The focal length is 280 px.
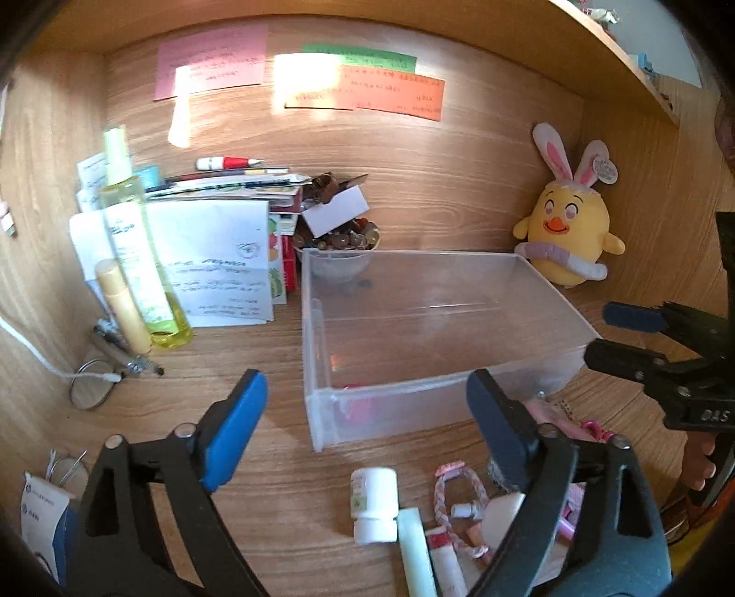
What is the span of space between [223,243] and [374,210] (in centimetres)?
23.4

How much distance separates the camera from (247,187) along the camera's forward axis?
0.229 meters

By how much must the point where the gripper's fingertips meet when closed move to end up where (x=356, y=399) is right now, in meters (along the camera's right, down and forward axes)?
(-0.006, 0.019, 0.013)

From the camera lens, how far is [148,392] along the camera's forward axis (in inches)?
7.49

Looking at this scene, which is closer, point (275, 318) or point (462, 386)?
point (462, 386)

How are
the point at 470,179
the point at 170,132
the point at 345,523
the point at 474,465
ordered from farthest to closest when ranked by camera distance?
the point at 470,179
the point at 170,132
the point at 474,465
the point at 345,523

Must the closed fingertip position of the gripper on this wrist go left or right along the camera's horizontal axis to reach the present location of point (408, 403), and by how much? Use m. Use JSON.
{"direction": "right", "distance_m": 0.024}

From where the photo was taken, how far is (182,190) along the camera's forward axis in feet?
0.699

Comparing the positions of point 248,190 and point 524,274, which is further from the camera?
point 524,274

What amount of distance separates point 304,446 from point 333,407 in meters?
0.069

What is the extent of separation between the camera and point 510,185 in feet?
1.351

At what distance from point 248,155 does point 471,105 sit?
31.5 cm

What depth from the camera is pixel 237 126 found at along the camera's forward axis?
0.273 meters

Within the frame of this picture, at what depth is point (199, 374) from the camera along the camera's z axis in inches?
8.65

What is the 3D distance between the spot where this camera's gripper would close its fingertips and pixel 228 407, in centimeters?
7.1

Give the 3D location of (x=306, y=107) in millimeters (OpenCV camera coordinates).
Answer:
(-75, -234, 283)

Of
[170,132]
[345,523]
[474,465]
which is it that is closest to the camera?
[345,523]

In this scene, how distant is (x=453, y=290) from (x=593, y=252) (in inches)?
10.05

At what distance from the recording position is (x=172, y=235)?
0.194m

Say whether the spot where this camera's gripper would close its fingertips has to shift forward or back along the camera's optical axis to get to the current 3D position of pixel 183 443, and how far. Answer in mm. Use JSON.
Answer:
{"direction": "back", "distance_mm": 76}

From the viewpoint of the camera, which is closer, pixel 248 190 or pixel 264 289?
pixel 248 190

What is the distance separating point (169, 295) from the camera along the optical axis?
0.212 meters

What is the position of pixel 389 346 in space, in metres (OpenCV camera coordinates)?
(0.021, 0.047, 0.274)

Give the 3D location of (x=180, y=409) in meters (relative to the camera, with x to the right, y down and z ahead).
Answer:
(-0.158, 0.094, 0.186)

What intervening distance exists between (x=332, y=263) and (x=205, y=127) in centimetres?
24.3

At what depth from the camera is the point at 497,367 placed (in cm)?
16.5

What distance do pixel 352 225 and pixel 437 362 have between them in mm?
189
